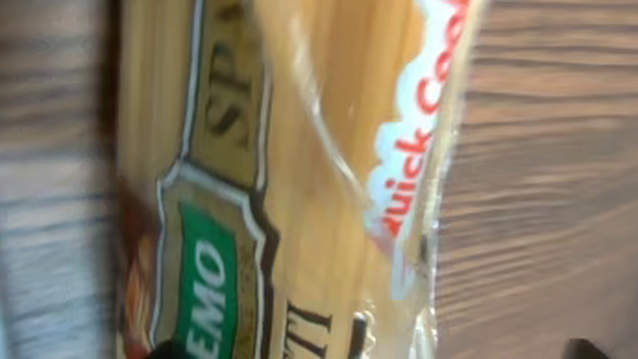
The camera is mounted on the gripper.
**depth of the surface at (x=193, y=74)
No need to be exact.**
I'd say 8 centimeters.

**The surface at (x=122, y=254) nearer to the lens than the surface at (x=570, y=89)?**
yes

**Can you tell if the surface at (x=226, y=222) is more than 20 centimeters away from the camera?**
no

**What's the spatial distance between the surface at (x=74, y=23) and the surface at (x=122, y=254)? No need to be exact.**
Looks like 4 centimeters.

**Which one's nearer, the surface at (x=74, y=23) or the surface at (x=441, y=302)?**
Pretty sure it's the surface at (x=74, y=23).

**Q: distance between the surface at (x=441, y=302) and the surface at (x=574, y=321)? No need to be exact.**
Approximately 8 centimeters.

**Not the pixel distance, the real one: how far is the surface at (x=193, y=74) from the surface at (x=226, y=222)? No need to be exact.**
About 2 centimeters apart.

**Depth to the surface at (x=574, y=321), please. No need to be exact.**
The surface at (x=574, y=321) sits about 23 centimeters away.

